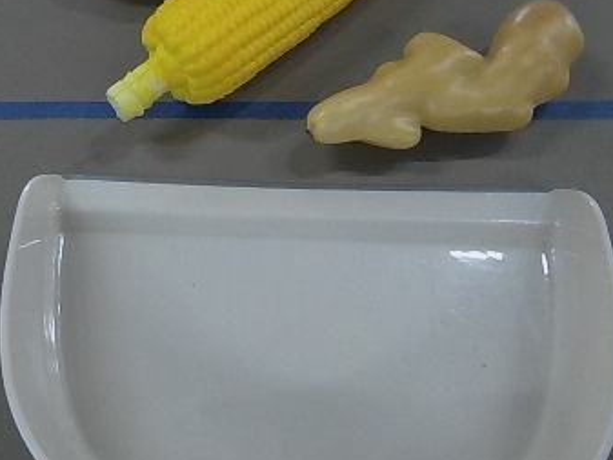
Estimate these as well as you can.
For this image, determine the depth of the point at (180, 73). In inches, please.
14.5 in

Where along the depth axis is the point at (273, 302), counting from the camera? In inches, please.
13.9 in

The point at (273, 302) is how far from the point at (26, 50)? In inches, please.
7.1 in

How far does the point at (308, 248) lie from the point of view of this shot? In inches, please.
14.3 in

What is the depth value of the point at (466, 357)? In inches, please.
13.7 in

